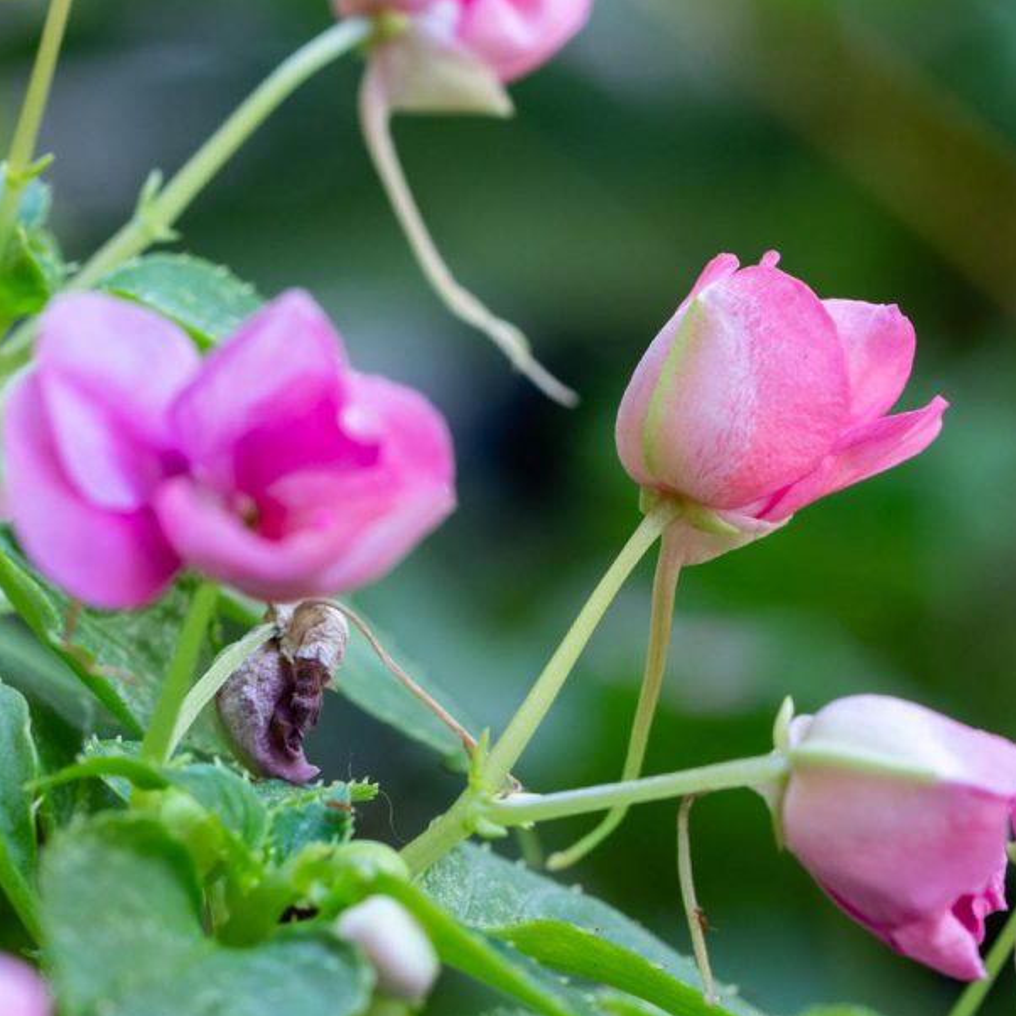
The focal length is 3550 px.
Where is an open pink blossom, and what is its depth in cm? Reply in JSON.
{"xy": [216, 454], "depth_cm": 22.1}
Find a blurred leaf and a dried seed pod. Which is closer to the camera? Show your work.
Blurred leaf: at (172, 957), depth ≈ 22.1 cm
Dried seed pod: at (284, 689), depth ≈ 26.0 cm
Comparison: 22.1 < 26.0
Closer to the camera: blurred leaf
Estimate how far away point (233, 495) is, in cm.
22.2
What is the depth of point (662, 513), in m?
0.255
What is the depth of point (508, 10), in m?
0.304
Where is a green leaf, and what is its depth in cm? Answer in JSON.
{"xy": [593, 944], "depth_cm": 24.4}
